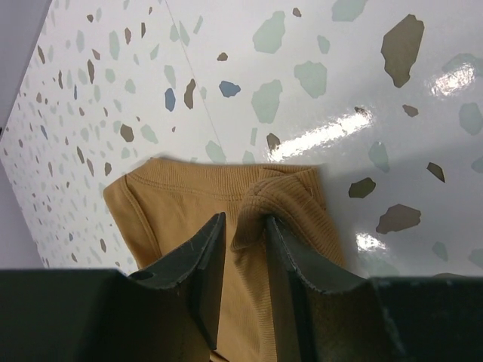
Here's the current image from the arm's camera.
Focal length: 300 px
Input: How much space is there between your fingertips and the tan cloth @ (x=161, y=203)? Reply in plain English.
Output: About 105 mm.
